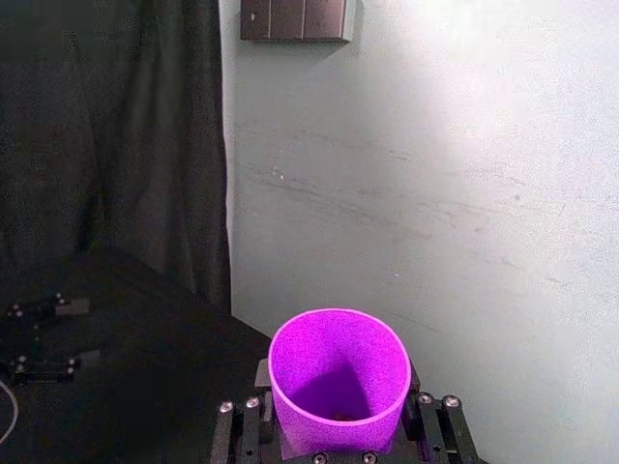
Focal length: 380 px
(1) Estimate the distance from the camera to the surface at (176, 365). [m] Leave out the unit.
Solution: 0.543
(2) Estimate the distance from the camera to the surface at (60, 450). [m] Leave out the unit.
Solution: 0.416
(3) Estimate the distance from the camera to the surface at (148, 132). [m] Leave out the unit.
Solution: 0.876
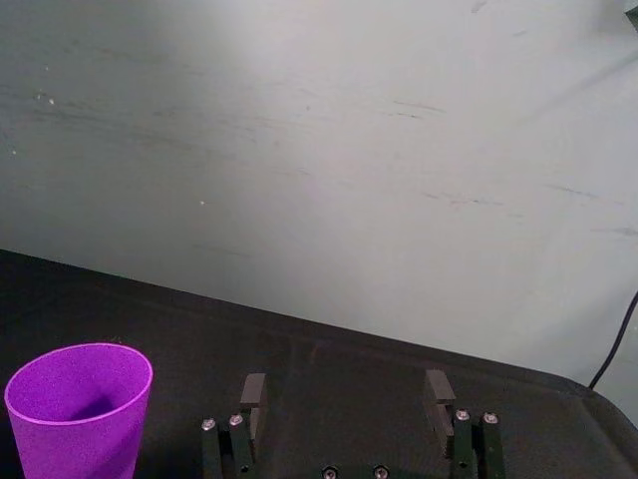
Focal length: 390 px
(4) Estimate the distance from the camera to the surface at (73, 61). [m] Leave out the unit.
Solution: 0.729
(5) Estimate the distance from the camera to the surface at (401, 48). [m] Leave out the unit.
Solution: 0.646
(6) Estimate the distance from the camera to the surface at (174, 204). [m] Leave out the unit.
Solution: 0.774
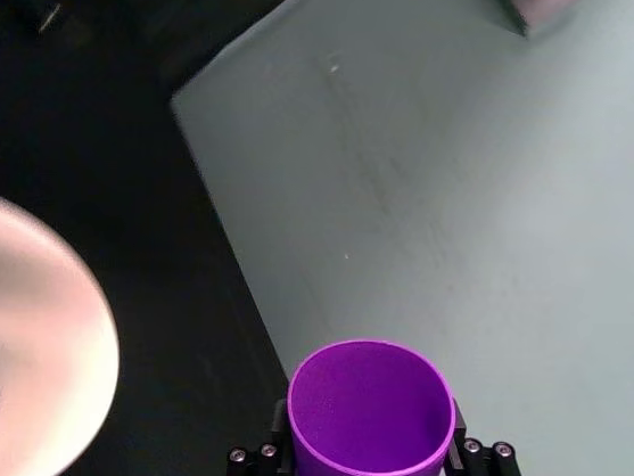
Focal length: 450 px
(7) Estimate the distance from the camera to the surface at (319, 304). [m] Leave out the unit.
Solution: 0.816
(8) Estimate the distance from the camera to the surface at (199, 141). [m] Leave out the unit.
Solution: 0.943
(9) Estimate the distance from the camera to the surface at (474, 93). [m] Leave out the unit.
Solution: 0.739
